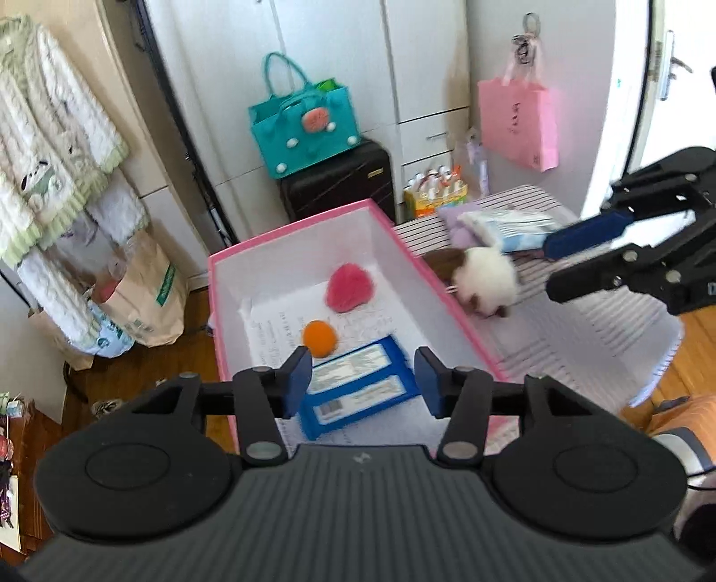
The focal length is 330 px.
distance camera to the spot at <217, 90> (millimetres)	842
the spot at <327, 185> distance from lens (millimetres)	973
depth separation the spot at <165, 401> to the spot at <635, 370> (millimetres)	221
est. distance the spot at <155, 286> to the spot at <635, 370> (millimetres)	1253
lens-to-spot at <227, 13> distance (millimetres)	688
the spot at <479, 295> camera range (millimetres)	363
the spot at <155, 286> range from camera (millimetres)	986
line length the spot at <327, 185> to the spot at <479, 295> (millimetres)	716
